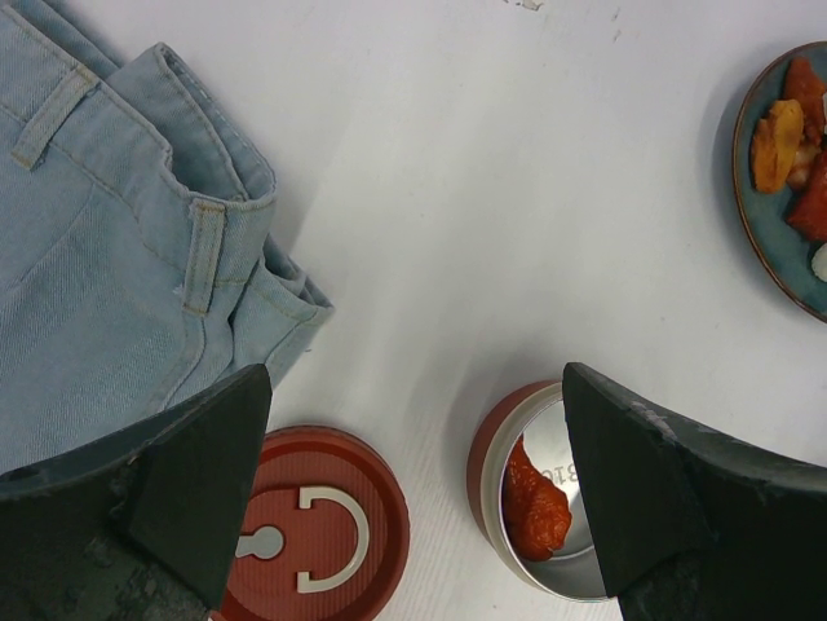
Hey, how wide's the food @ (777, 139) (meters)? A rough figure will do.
0.03
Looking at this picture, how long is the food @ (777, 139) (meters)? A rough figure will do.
0.06
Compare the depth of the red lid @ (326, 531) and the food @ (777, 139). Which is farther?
food
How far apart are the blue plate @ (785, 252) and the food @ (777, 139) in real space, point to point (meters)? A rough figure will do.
0.08
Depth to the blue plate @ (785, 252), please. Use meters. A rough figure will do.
0.35
